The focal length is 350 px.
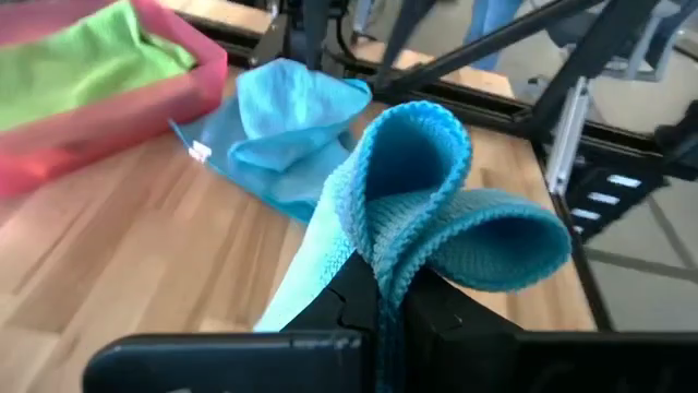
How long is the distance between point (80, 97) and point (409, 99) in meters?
0.394

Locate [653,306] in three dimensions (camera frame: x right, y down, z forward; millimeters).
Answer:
(1243, 438, 1437)

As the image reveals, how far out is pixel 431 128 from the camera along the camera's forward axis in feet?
0.327

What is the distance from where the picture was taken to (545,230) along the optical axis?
9.7 cm

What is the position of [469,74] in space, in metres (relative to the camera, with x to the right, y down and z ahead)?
(0.204, -0.216, 0.609)

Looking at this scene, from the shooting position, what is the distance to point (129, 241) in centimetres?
30.0

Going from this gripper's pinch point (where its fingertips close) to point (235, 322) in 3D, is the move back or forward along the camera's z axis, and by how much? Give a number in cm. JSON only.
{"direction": "forward", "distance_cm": 16.8}

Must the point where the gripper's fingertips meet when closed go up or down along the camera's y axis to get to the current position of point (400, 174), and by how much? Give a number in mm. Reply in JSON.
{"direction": "up", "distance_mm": 27}

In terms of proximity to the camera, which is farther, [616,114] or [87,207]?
[616,114]

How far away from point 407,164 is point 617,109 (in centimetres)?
285.0

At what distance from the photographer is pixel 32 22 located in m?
0.379

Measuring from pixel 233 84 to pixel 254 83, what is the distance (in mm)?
72

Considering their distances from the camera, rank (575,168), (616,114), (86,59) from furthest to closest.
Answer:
(616,114), (575,168), (86,59)

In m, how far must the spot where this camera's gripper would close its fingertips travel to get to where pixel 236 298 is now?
0.218

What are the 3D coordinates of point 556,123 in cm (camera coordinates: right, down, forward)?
(28.9, -10.7, 49.3)

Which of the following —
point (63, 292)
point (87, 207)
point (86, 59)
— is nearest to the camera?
point (63, 292)

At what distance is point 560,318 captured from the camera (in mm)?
345

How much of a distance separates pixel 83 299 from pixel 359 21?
1.397 ft

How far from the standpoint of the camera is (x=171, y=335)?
0.035 metres

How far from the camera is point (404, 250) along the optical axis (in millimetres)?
82

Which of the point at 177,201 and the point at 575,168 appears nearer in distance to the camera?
the point at 177,201

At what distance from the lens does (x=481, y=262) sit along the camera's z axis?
10.1 cm

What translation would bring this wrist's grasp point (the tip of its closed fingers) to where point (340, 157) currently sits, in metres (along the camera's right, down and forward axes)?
(-0.023, -0.068, 0.305)

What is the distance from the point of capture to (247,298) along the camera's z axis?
29.2 centimetres

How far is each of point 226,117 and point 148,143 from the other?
0.293 ft

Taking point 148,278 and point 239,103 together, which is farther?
point 239,103

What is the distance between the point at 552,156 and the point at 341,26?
1.112ft
